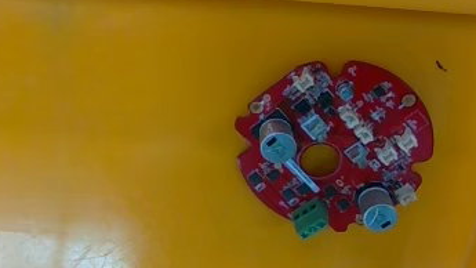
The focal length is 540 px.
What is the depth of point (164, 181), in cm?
27.3
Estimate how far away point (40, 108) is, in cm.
25.8
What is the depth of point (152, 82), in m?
0.26
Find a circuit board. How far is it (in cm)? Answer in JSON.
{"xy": [373, 125], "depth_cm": 25.1}
